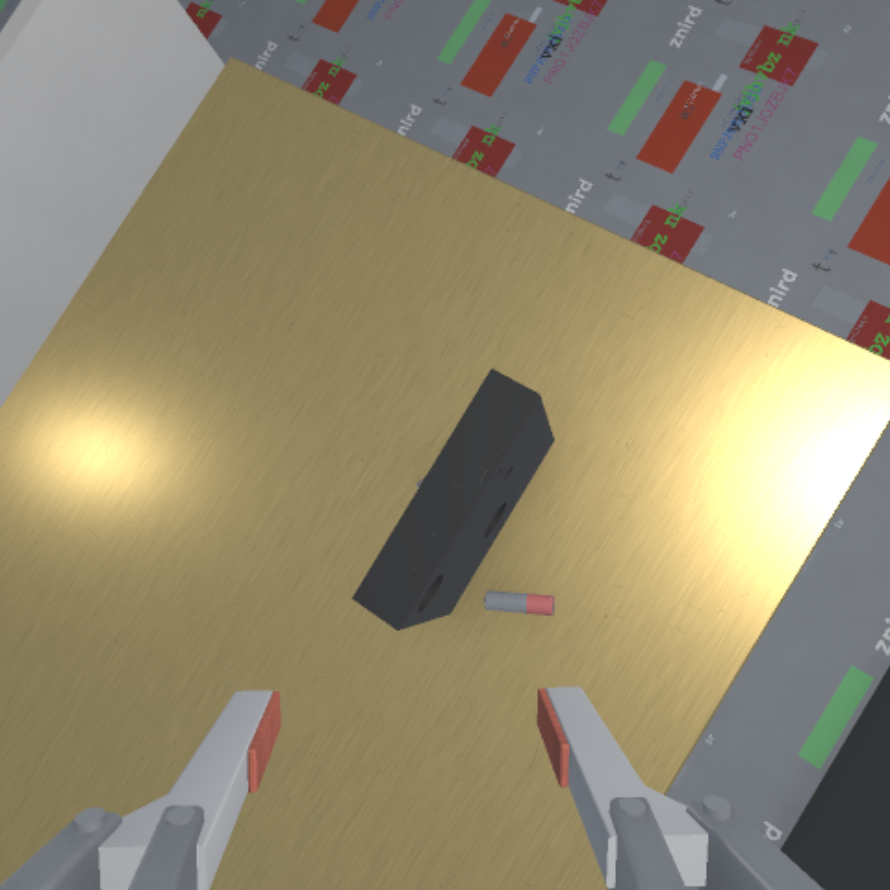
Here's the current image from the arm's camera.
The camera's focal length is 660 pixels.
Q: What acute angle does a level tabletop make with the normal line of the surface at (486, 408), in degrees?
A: Roughly 90 deg.
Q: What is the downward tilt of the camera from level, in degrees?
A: Roughly 74 deg.
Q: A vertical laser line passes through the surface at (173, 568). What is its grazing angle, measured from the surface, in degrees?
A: Roughly 90 deg.
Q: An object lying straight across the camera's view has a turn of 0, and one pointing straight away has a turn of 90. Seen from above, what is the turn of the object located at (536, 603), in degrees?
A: Roughly 4 deg.
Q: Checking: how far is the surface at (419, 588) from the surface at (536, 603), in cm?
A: Roughly 14 cm.
